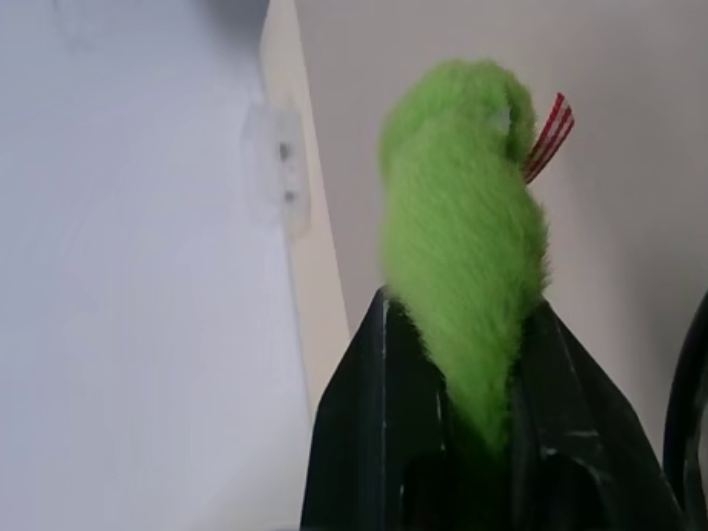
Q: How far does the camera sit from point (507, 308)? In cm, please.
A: 6.5 cm or so.
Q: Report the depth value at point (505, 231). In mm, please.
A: Estimated at 67 mm.
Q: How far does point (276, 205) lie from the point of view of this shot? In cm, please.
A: Depth: 62.1 cm.
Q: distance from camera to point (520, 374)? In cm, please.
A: Close to 6.4 cm.
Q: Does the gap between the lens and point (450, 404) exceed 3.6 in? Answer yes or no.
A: No.
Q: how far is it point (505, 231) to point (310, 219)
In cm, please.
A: 48.9 cm or so.
